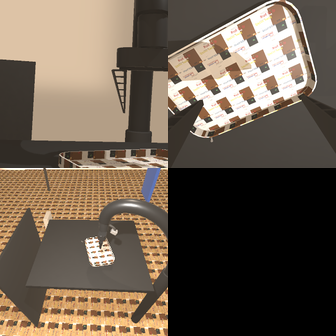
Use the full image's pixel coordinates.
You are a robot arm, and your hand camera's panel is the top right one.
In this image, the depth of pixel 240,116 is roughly 10.4 inches.
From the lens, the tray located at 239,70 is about 8.8 inches away.
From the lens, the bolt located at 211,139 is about 11.3 inches away.
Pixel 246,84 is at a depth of 9.2 inches.
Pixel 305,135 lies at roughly 11.9 inches from the camera.
